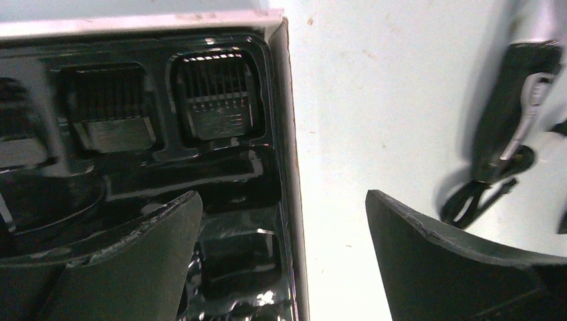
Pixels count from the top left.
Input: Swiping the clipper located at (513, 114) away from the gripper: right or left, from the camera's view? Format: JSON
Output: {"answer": "right"}
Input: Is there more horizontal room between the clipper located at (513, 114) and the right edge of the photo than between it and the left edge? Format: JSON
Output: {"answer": "no"}
